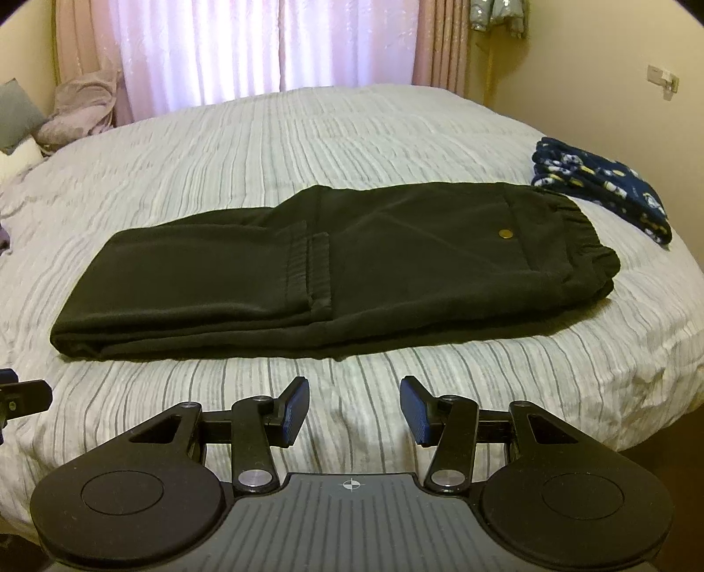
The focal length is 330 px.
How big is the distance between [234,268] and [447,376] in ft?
0.668

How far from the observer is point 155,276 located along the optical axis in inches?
10.54

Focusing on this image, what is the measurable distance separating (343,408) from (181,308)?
0.150m

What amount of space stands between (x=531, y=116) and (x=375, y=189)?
1830 mm

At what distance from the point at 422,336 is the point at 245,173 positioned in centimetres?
46.3

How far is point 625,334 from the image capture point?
24.0cm

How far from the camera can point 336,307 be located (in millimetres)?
254

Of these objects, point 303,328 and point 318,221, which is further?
point 318,221

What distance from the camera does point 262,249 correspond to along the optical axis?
0.309 m

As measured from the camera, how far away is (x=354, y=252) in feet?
0.998

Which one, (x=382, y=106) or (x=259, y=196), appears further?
(x=382, y=106)

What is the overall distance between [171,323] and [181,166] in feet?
1.711

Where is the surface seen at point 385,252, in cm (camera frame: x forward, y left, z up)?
(29.8, -3.1, 4.8)

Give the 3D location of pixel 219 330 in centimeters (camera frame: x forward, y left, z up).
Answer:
(23.2, 9.9, -1.9)

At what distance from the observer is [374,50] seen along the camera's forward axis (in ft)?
4.967

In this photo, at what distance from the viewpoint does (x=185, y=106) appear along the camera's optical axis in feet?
4.859

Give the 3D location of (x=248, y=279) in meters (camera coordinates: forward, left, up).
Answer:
(0.273, 0.090, 0.022)

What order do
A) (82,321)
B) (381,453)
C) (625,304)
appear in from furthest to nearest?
(625,304), (82,321), (381,453)

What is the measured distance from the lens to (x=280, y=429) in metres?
0.084

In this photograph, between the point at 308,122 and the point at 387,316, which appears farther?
the point at 308,122

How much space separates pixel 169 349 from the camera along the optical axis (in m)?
0.224

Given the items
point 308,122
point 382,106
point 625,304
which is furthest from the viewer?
point 382,106

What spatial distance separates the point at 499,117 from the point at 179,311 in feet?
3.709
